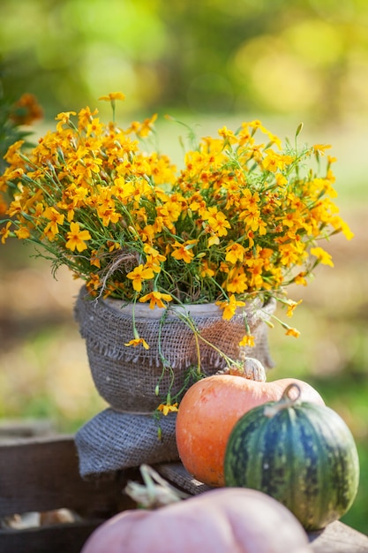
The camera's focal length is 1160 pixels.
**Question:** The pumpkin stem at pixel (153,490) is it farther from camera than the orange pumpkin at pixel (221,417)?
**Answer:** nope

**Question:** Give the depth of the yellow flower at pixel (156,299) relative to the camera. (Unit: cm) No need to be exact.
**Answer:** 123 cm.

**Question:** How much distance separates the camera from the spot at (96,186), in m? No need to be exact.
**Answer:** Maybe 1.30 m.

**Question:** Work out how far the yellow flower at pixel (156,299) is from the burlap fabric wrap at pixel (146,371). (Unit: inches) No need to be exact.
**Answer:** Close to 5 in.

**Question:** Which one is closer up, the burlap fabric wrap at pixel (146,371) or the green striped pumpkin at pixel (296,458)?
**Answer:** It looks like the green striped pumpkin is nearer.

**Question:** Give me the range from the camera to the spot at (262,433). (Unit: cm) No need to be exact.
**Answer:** I'd estimate 111 cm.

